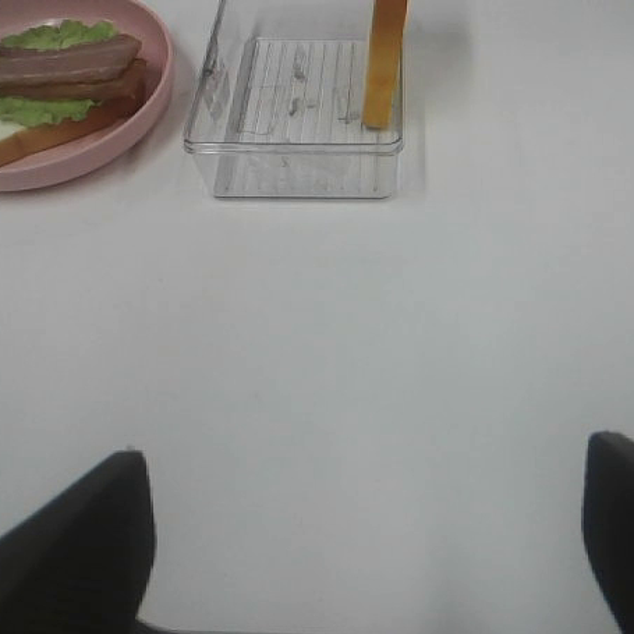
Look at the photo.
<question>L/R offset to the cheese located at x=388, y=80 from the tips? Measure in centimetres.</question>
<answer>2.7 centimetres right to line up with the cheese located at x=388, y=80.</answer>
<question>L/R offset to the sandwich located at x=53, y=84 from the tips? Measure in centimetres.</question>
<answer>19.2 centimetres left to line up with the sandwich located at x=53, y=84.</answer>
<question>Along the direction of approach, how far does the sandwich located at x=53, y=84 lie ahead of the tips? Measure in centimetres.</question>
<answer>About 38.6 centimetres, forward only.</answer>
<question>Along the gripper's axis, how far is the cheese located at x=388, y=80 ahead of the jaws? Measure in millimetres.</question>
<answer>369 millimetres forward.</answer>
